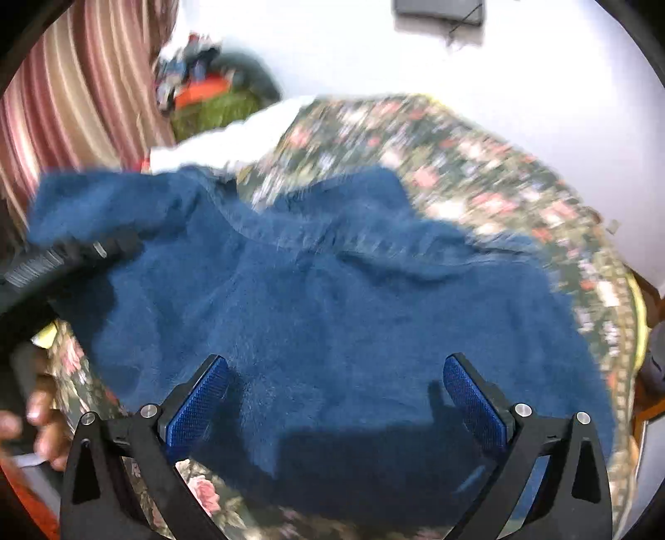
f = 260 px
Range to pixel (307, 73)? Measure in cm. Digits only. 108.0
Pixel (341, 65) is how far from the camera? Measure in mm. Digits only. 985
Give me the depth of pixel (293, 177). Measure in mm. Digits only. 397
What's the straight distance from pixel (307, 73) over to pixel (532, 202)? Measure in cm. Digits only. 137.5
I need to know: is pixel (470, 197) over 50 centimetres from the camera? Nope
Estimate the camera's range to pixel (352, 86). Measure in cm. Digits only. 106.9
